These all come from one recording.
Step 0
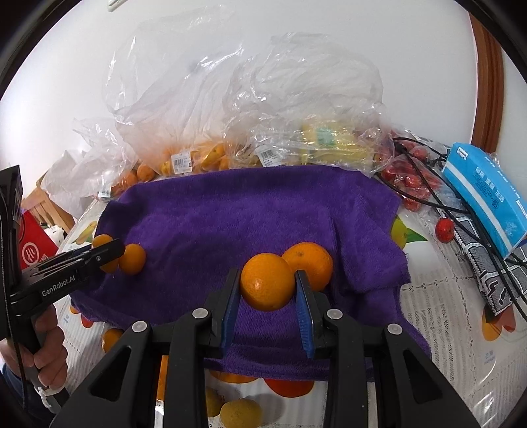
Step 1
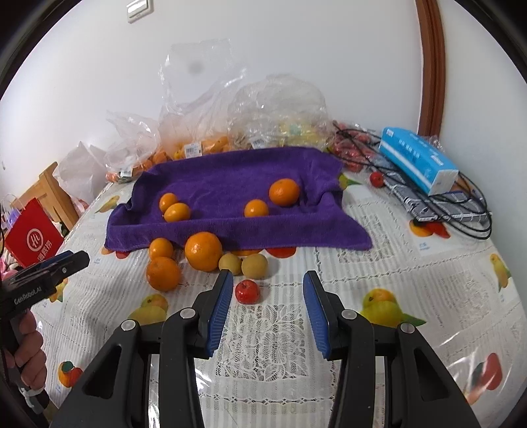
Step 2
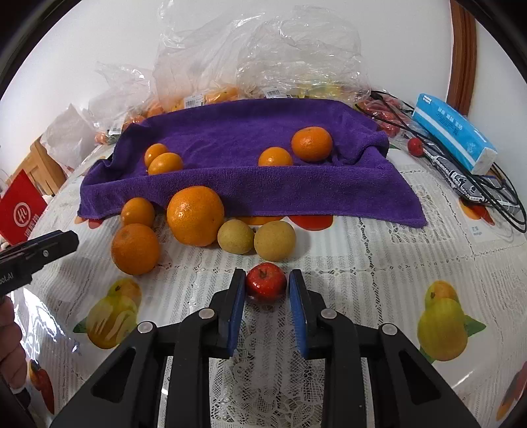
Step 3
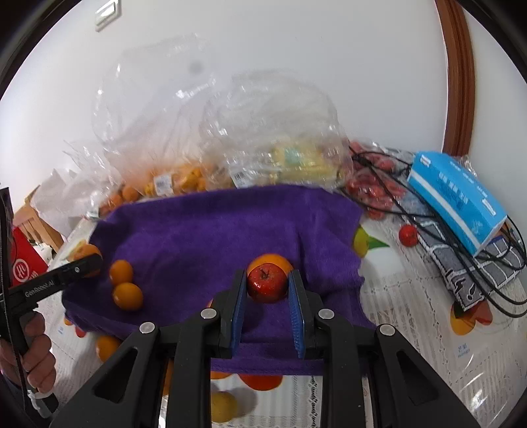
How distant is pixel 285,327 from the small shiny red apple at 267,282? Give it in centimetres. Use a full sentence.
From the small shiny red apple at 267,282 to pixel 285,327 it is 7.1 cm.
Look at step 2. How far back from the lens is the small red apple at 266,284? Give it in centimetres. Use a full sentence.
The small red apple at 266,284 is at a depth of 10.8 cm.
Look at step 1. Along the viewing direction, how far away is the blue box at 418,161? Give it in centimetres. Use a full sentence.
The blue box at 418,161 sits 26.1 cm from the camera.
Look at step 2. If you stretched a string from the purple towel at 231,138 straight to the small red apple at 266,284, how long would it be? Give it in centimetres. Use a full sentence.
The distance from the purple towel at 231,138 to the small red apple at 266,284 is 21.2 cm.
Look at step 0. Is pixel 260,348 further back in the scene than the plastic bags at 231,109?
no
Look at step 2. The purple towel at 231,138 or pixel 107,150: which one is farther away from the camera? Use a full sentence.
Of the purple towel at 231,138 and pixel 107,150, the more remote from the camera is pixel 107,150.
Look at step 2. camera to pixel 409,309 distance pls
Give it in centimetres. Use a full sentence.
Judging by eye, pixel 409,309 is 10.3 cm from the camera.
